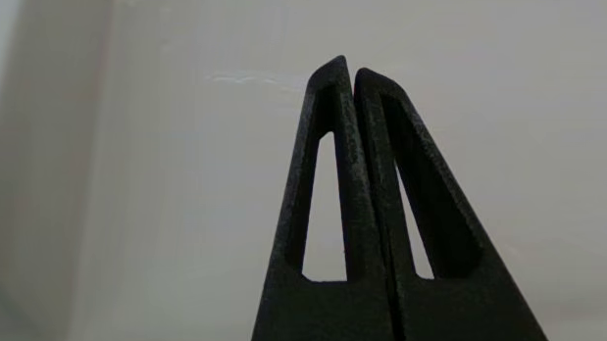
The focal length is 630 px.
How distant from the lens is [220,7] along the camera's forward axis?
252 mm

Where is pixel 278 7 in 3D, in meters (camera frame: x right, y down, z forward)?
(-0.010, -0.066, 0.251)

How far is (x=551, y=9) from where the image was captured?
0.795 ft

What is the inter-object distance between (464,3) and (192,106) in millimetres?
114

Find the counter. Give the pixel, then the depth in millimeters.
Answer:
(466, 49), 235 millimeters

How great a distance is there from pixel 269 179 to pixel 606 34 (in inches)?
5.49

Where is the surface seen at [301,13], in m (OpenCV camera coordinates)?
(-0.001, -0.063, 0.249)

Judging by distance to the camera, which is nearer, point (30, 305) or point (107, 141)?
point (30, 305)

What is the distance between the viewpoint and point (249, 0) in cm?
25.3

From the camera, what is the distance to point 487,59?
0.761ft

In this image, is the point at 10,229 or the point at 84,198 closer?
the point at 10,229

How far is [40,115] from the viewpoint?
0.20 metres

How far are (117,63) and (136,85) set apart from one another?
1.5cm

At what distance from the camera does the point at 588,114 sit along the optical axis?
0.22 metres

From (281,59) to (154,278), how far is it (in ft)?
0.30

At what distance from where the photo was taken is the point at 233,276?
0.661ft

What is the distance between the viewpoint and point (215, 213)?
0.696ft
